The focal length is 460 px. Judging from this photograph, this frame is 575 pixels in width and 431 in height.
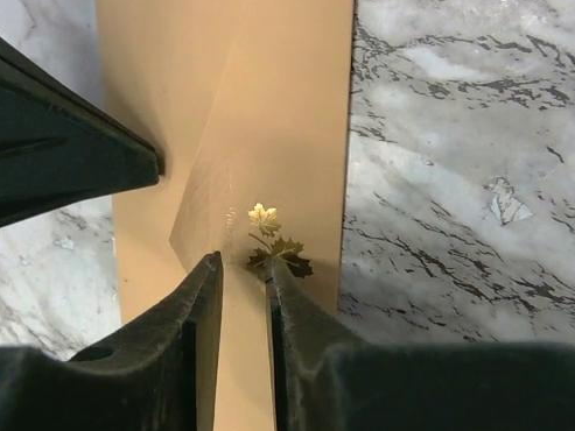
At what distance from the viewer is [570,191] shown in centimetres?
10.6

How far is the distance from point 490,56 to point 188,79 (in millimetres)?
96

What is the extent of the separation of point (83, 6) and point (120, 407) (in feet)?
0.577

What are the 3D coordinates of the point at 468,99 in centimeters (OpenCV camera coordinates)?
(4.4, -2.8, 11.3)

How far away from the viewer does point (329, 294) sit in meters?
0.147

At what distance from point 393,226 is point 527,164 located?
37 millimetres

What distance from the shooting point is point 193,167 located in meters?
0.167

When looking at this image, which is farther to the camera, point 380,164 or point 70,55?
point 70,55

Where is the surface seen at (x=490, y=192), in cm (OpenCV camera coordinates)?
(5.0, -0.6, 11.5)

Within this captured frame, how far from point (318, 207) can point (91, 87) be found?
0.117m

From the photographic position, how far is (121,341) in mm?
80

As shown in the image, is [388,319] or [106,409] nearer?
[106,409]

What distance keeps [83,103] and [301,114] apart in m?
0.075

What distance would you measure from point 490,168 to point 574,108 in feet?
0.070

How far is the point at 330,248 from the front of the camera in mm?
143

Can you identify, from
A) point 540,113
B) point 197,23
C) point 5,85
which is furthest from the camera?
point 197,23

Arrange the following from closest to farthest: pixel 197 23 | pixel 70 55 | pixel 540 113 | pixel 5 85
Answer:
pixel 540 113
pixel 5 85
pixel 197 23
pixel 70 55

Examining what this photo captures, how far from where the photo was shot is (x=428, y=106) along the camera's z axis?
118mm

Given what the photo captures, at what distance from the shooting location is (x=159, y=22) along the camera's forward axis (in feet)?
0.519

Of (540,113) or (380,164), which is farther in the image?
(380,164)

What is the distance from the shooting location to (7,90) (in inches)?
5.16

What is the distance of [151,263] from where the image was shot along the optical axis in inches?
7.64

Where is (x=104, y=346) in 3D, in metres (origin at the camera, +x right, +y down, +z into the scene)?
(-0.032, 0.023, 0.078)
